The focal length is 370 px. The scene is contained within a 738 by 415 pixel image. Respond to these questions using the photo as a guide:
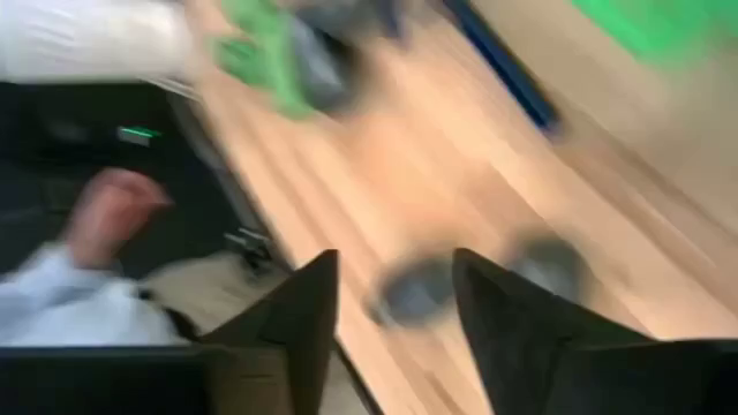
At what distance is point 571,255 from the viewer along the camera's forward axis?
19.7 cm

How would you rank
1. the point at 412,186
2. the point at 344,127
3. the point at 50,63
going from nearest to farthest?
the point at 412,186 < the point at 344,127 < the point at 50,63

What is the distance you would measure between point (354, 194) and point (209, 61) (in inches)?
11.48

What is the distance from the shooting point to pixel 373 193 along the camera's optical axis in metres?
0.301

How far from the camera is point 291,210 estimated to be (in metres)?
0.409

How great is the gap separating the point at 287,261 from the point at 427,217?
235mm

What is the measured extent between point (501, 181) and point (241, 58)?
31.2 cm

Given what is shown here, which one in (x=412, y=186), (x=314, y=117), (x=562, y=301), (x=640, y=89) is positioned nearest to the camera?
(x=562, y=301)

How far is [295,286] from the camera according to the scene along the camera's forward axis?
8.0 centimetres

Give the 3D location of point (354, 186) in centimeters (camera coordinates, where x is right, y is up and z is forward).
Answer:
(-1.2, 1.8, 31.6)

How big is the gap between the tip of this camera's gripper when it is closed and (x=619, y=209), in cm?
12.7

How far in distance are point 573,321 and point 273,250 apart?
42.8 cm

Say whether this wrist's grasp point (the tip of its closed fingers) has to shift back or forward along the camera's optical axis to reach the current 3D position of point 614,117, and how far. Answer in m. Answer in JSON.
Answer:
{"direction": "forward", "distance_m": 0.057}

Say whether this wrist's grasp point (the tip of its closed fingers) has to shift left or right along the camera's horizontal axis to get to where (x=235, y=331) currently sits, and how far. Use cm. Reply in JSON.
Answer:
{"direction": "left", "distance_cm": 3.2}

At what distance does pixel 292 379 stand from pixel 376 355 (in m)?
0.320

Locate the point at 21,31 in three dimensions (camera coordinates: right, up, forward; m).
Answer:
(-0.405, 0.204, 0.434)

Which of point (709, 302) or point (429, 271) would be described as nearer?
point (709, 302)

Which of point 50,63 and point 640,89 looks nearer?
point 640,89

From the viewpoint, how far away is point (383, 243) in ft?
1.012

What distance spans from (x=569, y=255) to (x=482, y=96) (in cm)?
9.8

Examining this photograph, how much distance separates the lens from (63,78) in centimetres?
47.9

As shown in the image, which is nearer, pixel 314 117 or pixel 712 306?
pixel 712 306

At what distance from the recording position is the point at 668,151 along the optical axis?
156mm

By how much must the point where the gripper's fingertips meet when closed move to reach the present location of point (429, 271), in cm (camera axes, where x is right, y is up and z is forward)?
(3.4, -2.8, 16.4)

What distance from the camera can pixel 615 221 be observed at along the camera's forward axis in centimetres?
17.7

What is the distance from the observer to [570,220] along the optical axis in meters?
0.193

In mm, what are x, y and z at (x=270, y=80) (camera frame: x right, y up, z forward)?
(-96, 124, 367)
